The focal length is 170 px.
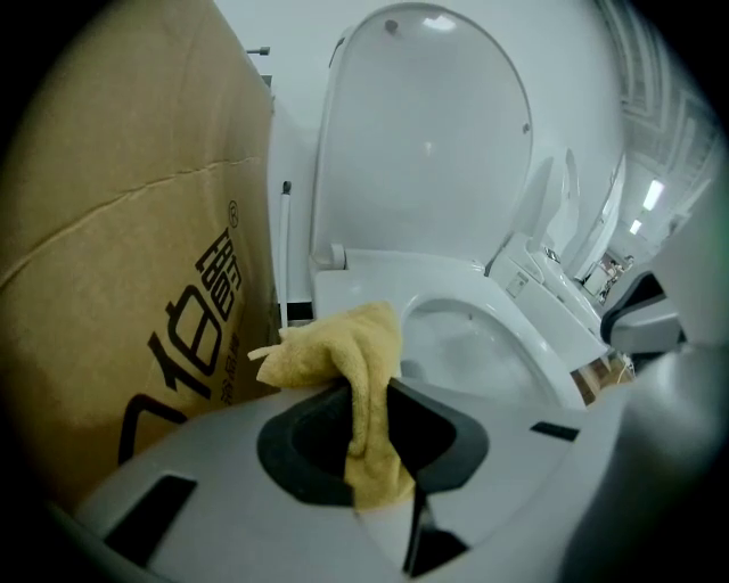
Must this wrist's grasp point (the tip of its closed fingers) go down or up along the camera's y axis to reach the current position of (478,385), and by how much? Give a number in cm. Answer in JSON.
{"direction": "down", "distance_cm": 13.0}

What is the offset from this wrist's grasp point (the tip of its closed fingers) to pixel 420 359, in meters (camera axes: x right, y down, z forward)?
(0.116, 0.095, 0.243)

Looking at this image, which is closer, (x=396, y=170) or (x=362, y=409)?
(x=362, y=409)

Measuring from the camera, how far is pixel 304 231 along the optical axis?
1.372ft

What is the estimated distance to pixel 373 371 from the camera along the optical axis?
92 millimetres

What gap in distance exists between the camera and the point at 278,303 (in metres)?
0.518

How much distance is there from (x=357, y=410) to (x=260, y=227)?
1.121 ft

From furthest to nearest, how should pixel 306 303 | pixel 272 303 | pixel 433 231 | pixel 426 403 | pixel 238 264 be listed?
pixel 306 303 > pixel 272 303 > pixel 433 231 > pixel 238 264 > pixel 426 403

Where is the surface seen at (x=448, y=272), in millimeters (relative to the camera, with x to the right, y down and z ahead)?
(137, -31, 265)

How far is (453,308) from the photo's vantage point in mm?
287

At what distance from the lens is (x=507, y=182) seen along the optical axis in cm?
21.9

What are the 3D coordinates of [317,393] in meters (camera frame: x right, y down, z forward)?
(-0.024, 0.051, 0.077)

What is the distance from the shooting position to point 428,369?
34.6cm

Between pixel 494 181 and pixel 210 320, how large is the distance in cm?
41.9

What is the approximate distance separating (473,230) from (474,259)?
2.79 inches

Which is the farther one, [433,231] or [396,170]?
[433,231]

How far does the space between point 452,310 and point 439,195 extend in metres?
0.207

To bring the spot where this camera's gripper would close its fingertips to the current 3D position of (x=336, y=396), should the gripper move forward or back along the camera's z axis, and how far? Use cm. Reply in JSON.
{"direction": "back", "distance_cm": 3.6}

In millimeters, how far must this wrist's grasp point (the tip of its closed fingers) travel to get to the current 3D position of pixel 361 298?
87

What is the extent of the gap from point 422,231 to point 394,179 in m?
0.089

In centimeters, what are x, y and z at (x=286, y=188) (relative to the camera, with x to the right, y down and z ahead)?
(-18.0, -23.9, 34.2)

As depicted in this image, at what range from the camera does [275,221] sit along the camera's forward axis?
1.261ft

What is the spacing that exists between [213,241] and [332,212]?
0.424 feet

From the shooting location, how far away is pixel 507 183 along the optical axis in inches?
8.65

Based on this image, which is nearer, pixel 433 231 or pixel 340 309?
pixel 340 309

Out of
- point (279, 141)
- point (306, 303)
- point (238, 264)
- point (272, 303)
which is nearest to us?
point (238, 264)

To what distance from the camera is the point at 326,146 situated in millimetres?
139
